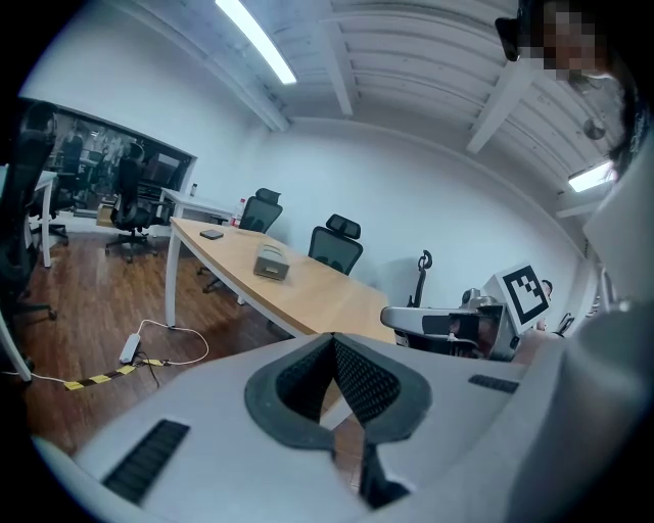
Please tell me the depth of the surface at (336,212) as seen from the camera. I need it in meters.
~1.94 m
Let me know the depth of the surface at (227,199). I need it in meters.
~2.40 m
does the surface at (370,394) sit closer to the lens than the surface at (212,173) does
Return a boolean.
true
